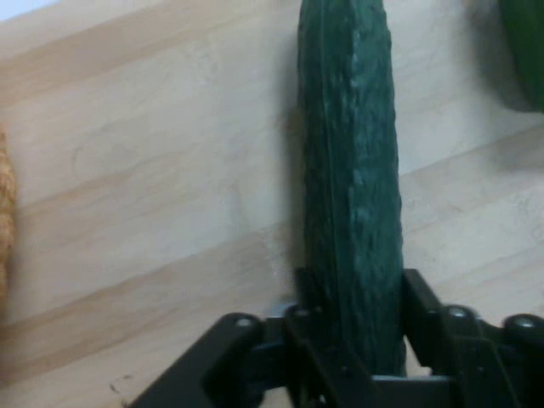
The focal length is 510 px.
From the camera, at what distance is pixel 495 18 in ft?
0.79

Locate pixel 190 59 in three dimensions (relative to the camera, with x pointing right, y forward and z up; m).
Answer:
(-0.038, 0.239, 0.067)

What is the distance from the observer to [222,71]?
0.24 metres

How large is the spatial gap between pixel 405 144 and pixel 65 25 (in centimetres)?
16.7

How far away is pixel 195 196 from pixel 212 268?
3.3 centimetres

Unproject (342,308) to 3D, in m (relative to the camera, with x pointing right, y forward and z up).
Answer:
(0.022, 0.159, -0.032)

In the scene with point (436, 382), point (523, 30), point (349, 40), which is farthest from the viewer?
point (523, 30)

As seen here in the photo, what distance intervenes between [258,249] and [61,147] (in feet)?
0.33

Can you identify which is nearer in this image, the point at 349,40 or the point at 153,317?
the point at 349,40

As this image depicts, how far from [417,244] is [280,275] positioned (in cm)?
6.1

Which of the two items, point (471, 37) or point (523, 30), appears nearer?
point (523, 30)

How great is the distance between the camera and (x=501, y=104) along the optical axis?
232 mm

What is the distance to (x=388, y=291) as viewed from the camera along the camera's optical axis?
16.2 centimetres

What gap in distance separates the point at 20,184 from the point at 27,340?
0.222 ft

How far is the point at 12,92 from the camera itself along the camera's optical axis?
23.8 centimetres

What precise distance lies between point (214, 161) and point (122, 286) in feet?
0.22

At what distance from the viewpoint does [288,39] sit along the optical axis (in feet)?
0.79

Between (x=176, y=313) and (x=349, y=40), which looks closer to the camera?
(x=349, y=40)

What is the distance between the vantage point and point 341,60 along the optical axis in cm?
16.8

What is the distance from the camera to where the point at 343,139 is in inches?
6.54

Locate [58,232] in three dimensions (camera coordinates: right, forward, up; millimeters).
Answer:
(-93, 226, -13)

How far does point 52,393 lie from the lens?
0.21 meters

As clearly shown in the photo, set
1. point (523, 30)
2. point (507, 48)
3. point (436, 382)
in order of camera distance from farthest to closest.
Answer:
point (507, 48), point (523, 30), point (436, 382)
